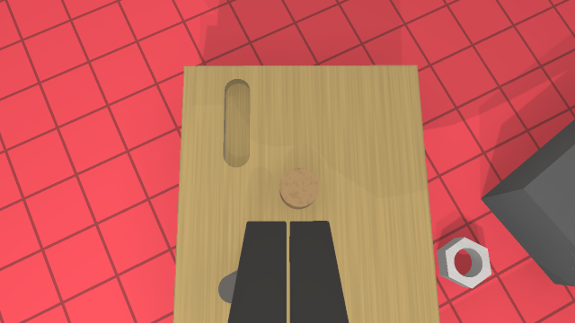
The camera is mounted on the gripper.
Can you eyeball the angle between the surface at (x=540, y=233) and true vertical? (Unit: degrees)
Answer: approximately 0°
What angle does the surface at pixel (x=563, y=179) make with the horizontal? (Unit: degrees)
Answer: approximately 0°
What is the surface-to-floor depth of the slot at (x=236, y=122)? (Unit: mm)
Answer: approximately 5 mm
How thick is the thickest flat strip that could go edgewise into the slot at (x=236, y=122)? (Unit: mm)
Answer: approximately 11 mm
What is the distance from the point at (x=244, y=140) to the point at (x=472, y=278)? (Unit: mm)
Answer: approximately 117 mm
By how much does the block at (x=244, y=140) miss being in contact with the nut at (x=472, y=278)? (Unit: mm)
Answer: approximately 13 mm
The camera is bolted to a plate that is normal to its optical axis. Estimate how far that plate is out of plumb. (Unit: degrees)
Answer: approximately 78°
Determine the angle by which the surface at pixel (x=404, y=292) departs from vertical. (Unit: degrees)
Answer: approximately 90°
